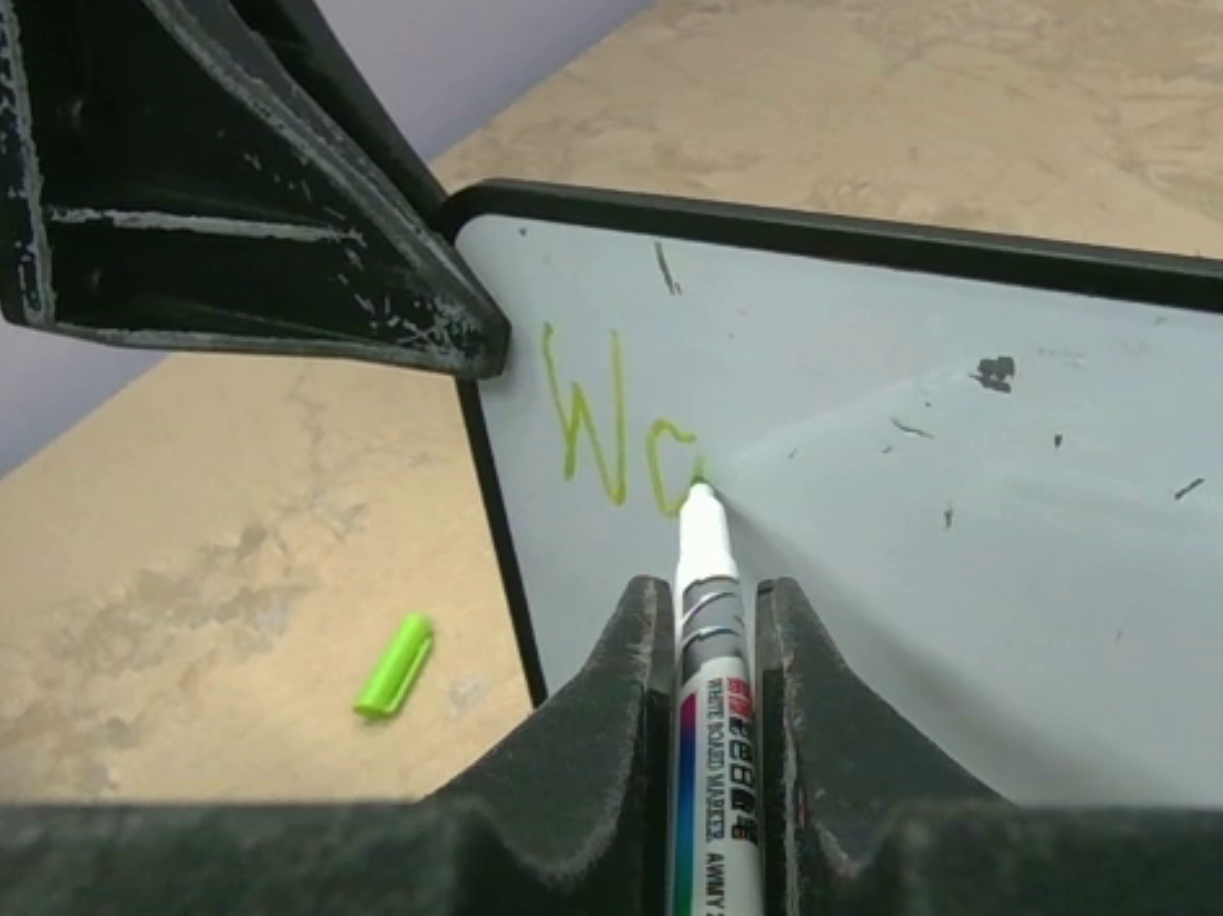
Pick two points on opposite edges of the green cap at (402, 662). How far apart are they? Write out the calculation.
Actual size ≈ 4.0 cm
Endpoints: (371, 715), (428, 619)
Apparent size = sqrt((428 - 371)^2 + (715 - 619)^2) = 112 px
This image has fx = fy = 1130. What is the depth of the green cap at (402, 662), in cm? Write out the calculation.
Distance from the camera = focal length * actual size / apparent size = 1130 * 4.0 / 112 = 40.4 cm
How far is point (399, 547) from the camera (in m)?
0.466
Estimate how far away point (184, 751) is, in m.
0.424
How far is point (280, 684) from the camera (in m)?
0.433
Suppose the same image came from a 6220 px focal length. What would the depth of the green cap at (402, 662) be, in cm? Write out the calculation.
Distance from the camera = focal length * actual size / apparent size = 6220 * 4.0 / 112 = 222.1 cm
